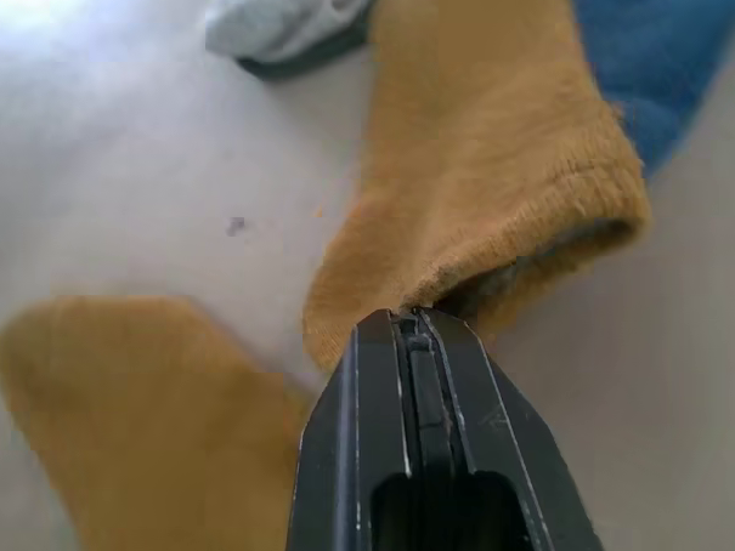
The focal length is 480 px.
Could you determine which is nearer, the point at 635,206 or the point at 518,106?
the point at 635,206

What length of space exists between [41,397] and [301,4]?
17.3 cm

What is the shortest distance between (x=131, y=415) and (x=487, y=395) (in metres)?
0.117

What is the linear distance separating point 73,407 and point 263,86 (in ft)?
0.536

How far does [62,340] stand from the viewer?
0.154m

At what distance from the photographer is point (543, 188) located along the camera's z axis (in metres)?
0.087

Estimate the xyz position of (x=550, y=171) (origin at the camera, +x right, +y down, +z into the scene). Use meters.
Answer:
(0.034, -0.019, 0.089)

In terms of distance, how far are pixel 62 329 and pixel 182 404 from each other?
56 mm

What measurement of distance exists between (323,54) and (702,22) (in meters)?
0.141

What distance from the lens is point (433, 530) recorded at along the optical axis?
5.9cm

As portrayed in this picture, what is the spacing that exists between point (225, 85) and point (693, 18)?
19.7 cm

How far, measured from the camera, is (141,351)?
0.481ft

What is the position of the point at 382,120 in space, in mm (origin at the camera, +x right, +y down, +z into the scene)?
(5, -52, 160)

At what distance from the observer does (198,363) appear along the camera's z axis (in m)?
0.141

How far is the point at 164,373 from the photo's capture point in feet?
0.465

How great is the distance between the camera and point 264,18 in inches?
7.60

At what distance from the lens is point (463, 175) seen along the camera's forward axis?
0.379 feet

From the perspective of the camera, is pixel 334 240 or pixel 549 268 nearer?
pixel 549 268

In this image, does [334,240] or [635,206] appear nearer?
[635,206]

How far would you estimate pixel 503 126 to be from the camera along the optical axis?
0.393 ft

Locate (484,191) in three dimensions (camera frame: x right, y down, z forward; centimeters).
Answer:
(2.5, -1.8, 10.3)
